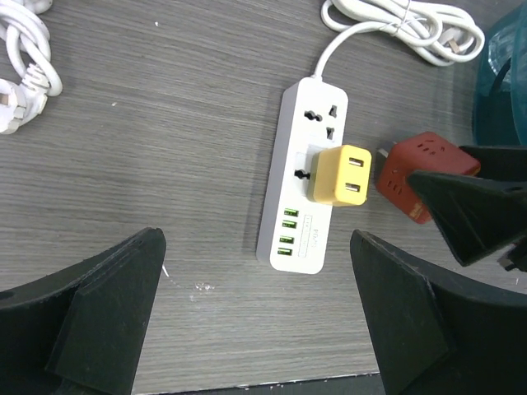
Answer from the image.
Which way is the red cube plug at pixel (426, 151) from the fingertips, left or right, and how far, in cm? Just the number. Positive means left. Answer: -14.2
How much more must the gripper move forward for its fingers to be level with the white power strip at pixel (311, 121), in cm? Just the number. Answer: 13.6
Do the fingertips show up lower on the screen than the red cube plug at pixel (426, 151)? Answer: Yes
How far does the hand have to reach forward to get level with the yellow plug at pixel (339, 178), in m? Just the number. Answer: 0.070
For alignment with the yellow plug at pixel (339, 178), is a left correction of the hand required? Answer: No
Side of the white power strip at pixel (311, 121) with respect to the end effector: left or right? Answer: right
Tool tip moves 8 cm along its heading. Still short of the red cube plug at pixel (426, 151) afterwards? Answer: Yes
